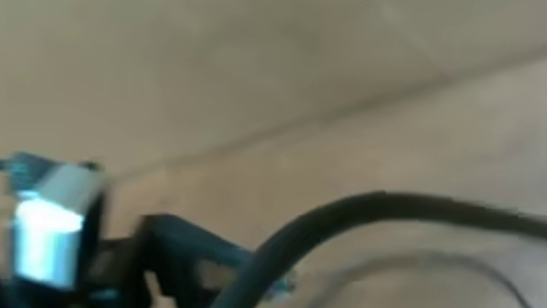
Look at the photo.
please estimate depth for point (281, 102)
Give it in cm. Roughly 68.8cm from the viewpoint.
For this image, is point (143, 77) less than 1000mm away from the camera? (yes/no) yes
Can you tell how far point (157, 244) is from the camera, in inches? The depth is 13.9in.
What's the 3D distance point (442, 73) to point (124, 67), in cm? It's about 29.5cm.
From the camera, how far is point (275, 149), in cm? 73.4cm or so.
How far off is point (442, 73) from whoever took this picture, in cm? That's 62.1cm.
